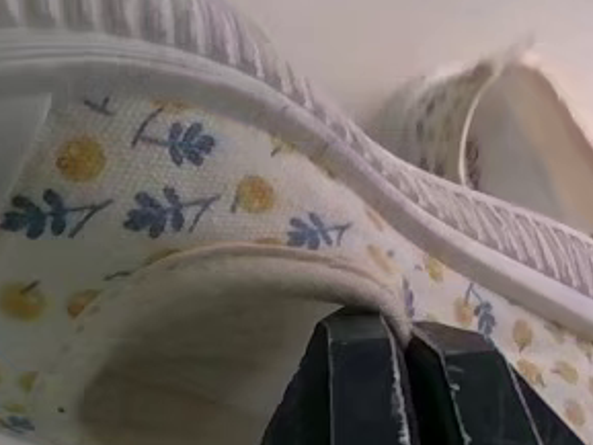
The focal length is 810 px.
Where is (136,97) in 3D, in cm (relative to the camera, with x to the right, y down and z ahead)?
(-1.9, -1.5, 9.9)

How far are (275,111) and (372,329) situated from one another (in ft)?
0.11

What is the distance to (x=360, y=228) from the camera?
4.60 inches

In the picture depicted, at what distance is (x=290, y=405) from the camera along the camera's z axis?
0.08 m

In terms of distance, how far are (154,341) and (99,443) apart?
0.065ft

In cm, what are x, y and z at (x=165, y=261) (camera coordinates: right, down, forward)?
(-1.6, 0.5, 10.0)

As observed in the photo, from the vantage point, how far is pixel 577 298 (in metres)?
0.15

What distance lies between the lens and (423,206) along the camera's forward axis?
0.14 metres

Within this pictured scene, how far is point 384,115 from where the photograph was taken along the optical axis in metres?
0.30

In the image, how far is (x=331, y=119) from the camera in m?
0.12

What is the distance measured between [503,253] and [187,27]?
2.91 inches

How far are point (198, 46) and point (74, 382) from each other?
0.150ft

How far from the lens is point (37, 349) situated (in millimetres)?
104

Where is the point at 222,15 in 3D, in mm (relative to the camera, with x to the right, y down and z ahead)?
(-10, -27, 111)

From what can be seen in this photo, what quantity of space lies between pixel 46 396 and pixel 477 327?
71 mm

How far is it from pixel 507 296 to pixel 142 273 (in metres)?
0.07

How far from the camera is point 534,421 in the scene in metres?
0.07

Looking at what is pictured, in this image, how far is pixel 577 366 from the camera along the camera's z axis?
15.2cm
